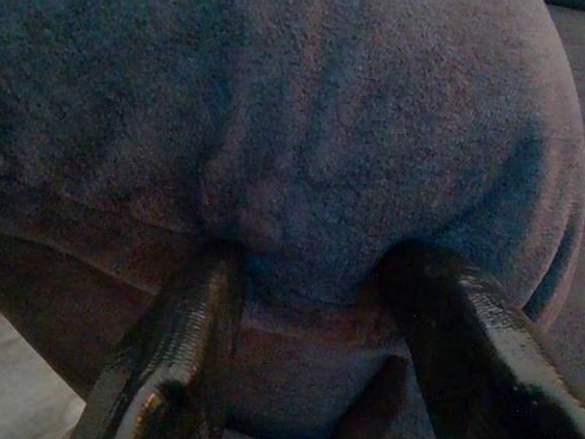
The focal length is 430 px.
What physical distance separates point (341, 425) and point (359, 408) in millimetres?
27

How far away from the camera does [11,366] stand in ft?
1.83

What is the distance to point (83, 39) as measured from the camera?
0.08 metres

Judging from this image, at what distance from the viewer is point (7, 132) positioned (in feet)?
0.27

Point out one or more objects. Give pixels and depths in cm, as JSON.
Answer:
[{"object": "armrest", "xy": [298, 114], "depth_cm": 8.6}]

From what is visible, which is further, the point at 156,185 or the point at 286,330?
the point at 286,330

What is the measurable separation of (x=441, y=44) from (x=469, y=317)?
0.05 m

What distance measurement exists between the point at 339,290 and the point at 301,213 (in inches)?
0.90

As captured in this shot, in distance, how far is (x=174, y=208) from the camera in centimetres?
9.5

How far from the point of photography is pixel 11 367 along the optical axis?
55.7cm

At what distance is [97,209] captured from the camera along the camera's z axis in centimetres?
10.0

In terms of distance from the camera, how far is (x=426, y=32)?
80 mm

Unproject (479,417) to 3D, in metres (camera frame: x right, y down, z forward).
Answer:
(0.028, 0.030, 0.062)

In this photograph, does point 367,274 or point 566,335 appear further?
point 566,335

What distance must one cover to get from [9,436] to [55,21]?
0.61 metres

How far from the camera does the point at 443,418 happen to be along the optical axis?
7.4cm

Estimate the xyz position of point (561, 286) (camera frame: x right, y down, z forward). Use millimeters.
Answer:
(75, 19, 115)

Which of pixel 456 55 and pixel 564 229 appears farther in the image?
pixel 564 229
